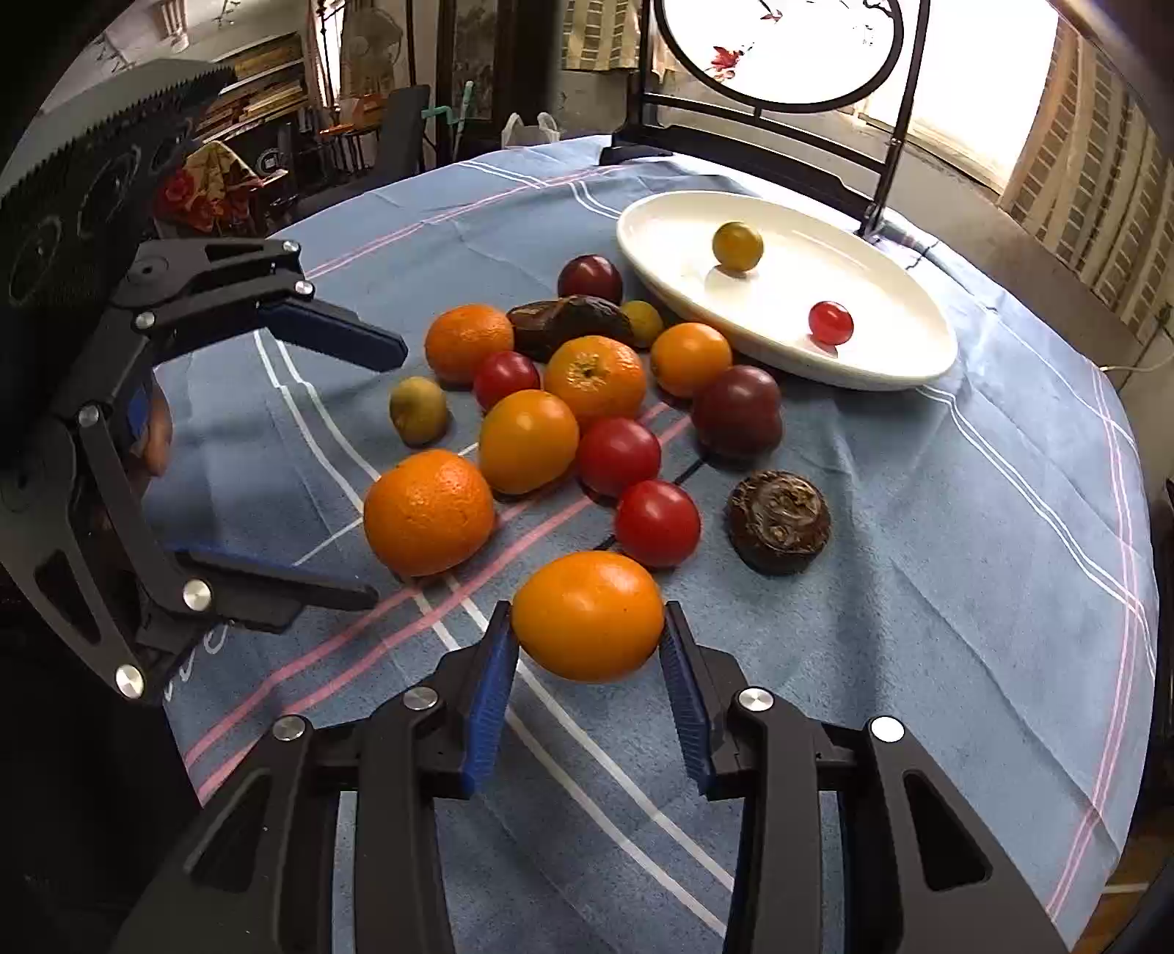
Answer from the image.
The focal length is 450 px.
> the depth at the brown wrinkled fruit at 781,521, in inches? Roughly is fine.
6
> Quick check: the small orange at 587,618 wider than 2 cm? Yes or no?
yes
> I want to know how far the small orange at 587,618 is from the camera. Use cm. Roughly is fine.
10
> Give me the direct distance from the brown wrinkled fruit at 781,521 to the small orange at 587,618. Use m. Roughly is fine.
0.09
